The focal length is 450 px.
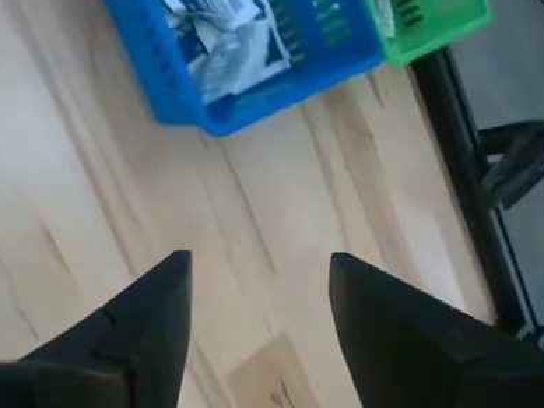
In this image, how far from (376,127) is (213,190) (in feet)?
0.434

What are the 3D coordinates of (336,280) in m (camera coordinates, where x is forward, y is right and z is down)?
(0.102, 0.014, 0.017)

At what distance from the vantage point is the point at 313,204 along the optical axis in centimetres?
26.8

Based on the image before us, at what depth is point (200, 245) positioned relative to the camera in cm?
22.2

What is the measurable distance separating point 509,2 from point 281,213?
2.417 m

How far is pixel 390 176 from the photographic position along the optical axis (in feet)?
1.016

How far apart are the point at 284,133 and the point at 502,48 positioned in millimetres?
2217

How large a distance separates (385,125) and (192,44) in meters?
0.151

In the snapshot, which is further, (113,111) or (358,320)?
(113,111)

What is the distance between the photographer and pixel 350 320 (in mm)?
96

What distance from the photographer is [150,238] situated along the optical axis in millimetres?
206

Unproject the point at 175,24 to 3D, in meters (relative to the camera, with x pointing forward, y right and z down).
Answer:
(0.206, -0.045, -0.084)

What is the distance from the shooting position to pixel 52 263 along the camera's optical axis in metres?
0.180

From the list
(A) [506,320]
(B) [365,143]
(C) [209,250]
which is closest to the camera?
(C) [209,250]

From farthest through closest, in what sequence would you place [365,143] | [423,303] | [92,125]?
[365,143]
[92,125]
[423,303]

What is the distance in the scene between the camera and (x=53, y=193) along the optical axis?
181 mm

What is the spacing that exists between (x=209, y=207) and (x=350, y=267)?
0.138m

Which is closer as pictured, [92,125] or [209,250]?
[92,125]

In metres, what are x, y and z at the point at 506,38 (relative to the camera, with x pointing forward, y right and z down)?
(2.151, 1.054, -0.752)

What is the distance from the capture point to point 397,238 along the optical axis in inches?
12.19

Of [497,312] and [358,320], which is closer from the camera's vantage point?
[358,320]

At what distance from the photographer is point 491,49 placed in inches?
81.16

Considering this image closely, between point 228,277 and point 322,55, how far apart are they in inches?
4.97
